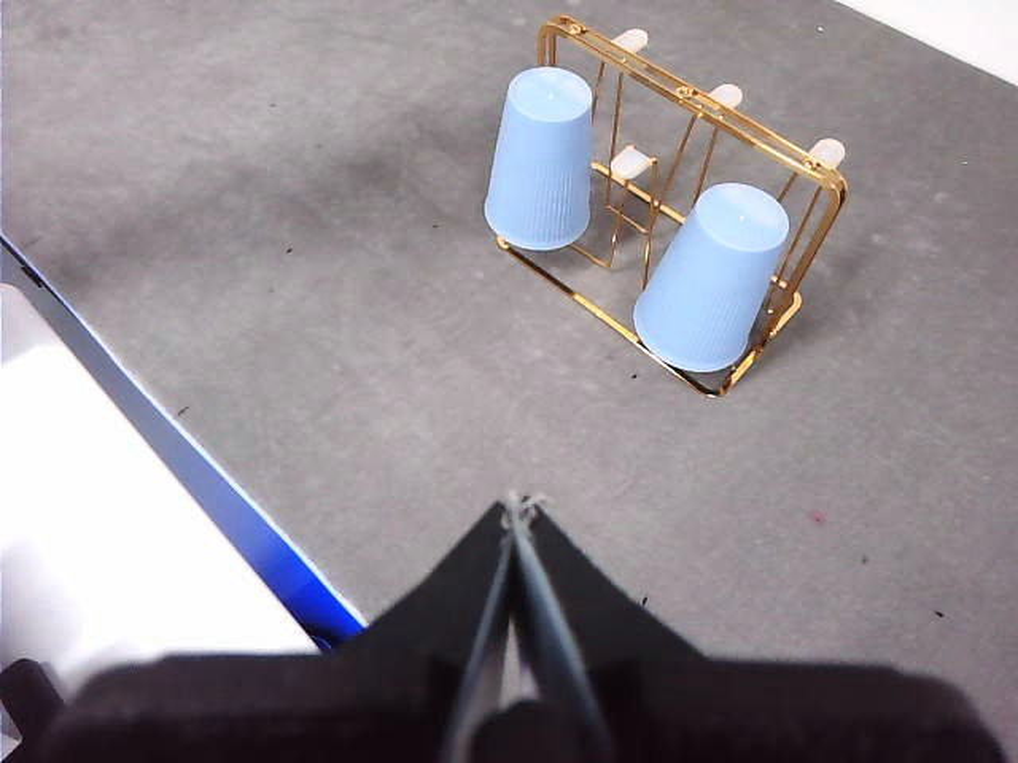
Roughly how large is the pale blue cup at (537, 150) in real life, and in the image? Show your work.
Real span ≈ 12.1 cm
Endpoints: (535, 248), (540, 67)
Apparent span = sqrt((540 - 535)^2 + (248 - 67)^2) = 181 px
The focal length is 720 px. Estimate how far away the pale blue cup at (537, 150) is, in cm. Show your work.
Distance from the camera = focal length * real span / apparent span = 720 * 12.1 / 181 = 48.1 cm
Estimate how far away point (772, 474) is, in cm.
49.7
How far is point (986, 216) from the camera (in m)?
0.620
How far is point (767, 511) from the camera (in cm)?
48.3
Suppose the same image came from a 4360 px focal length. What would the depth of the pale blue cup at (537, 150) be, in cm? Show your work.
Distance from the camera = focal length * real span / apparent span = 4360 * 12.1 / 181 = 291.5 cm
